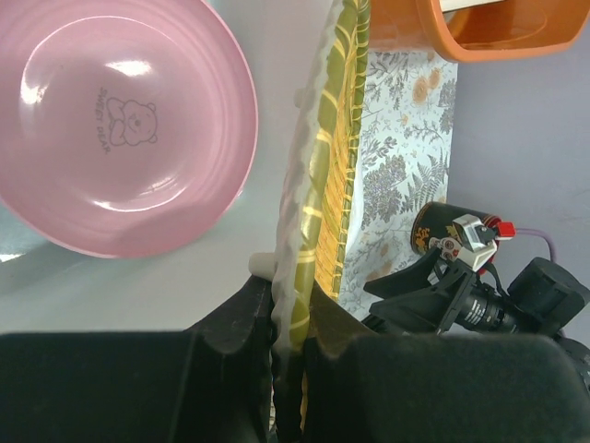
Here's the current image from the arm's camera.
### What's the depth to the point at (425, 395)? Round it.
3 centimeters

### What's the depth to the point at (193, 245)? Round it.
31 centimeters

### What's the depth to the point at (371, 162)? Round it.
50 centimeters

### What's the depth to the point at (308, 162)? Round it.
10 centimeters

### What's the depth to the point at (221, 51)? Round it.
28 centimeters

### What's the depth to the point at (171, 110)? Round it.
28 centimeters

